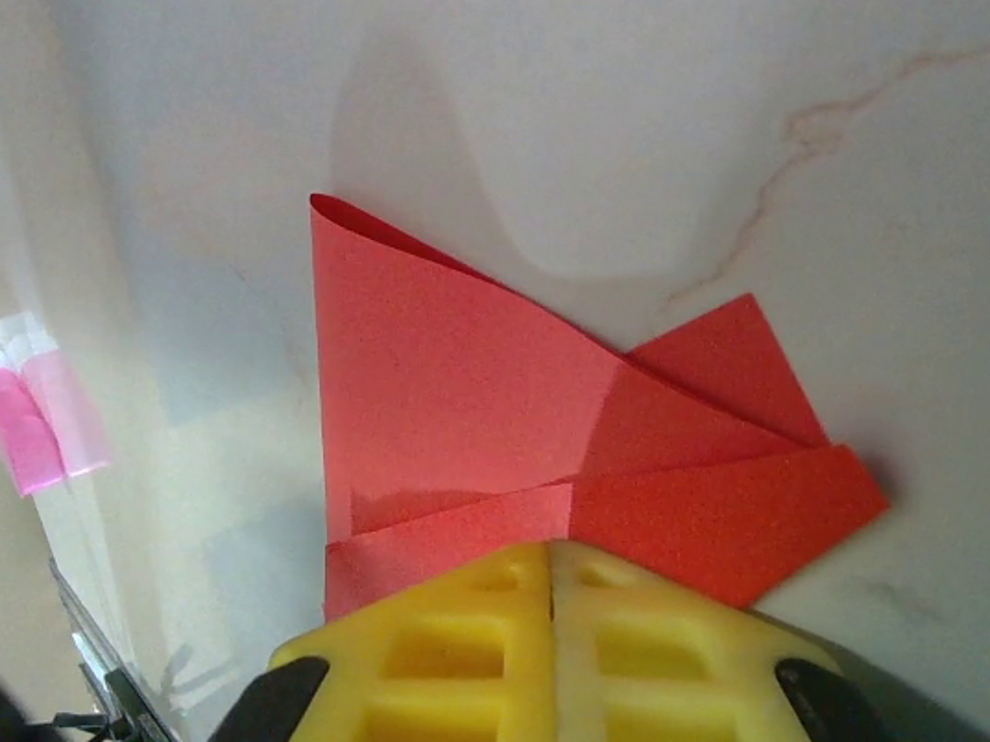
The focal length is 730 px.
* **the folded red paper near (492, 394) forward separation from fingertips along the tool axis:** 0.008 metres
